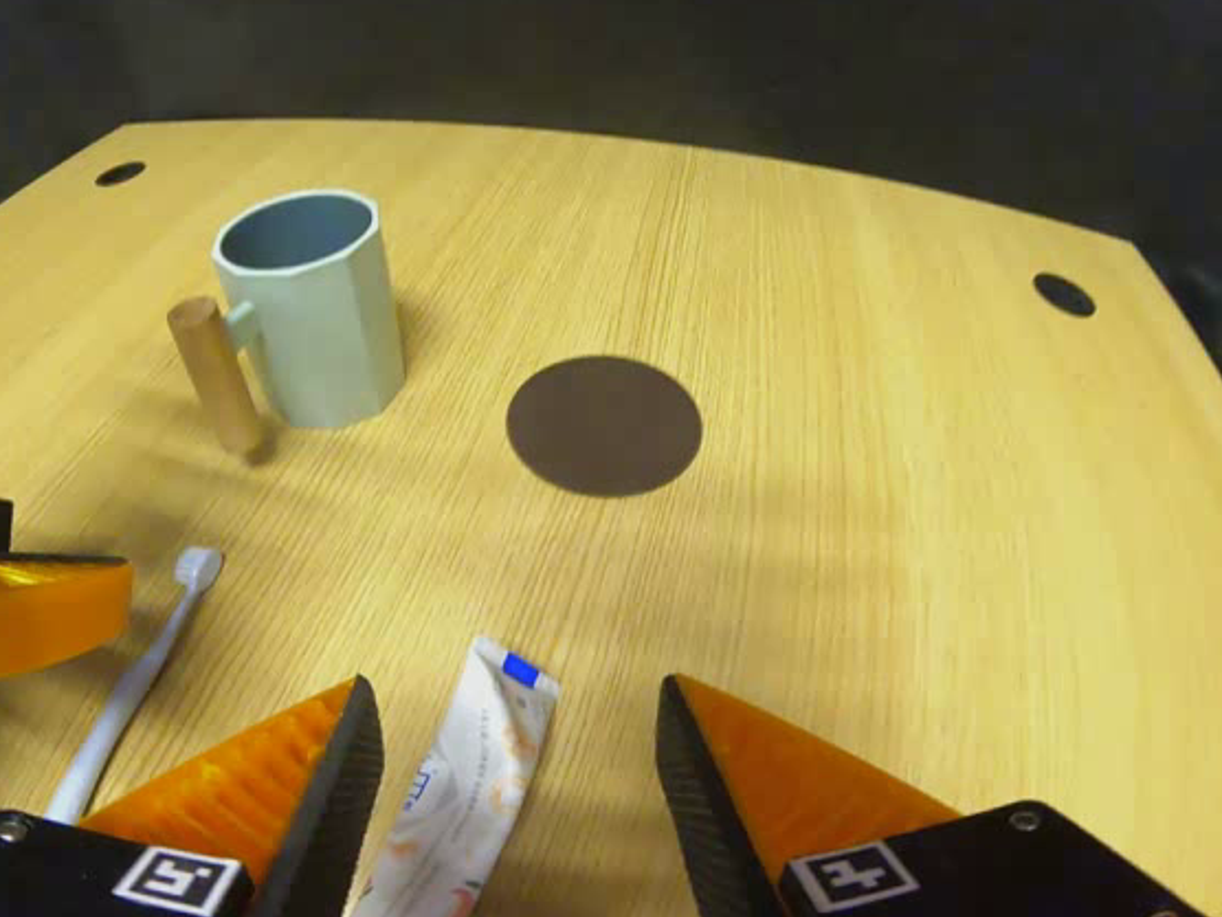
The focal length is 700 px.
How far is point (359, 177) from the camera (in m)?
0.519
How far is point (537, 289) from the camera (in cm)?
39.3
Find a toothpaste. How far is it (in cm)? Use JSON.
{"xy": [445, 823], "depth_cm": 17.7}
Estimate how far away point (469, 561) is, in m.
0.265
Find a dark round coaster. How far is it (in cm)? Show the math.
Position in the image: (601, 427)
Edge pixels: (506, 427), (702, 427)
Size in the image = 702 − 506 = 196 px
Actual size ≈ 8.9 cm
Depth = focal length × actual size ÷ size in the image = 700 × 8.9 ÷ 196 = 31.8 cm
